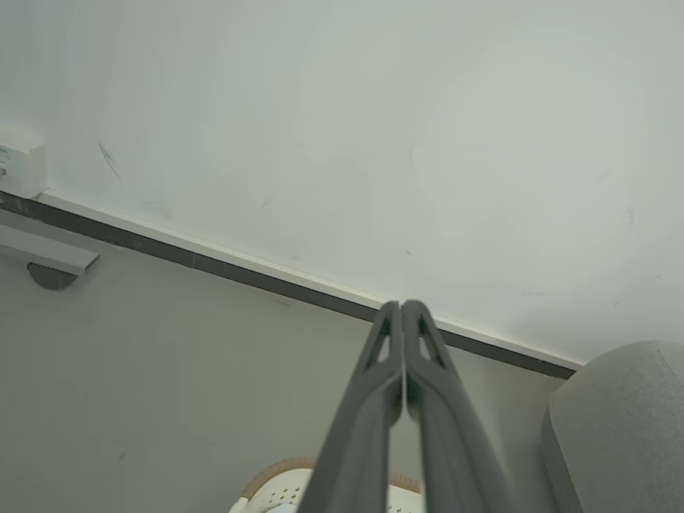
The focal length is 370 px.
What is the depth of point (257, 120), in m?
0.584
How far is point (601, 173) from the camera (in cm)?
64.4
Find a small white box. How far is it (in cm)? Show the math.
Pixel: (11, 160)
Opposite edges: (9, 126), (14, 194)
Span in pixels = sqrt((14 - 9)**2 + (194 - 126)**2) = 68 px
Physical span ~ 11.0 cm
Distance from the camera = focal length * physical span / span in pixels = 370 * 11.0 / 68 = 59.9 cm
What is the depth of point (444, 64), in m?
0.541
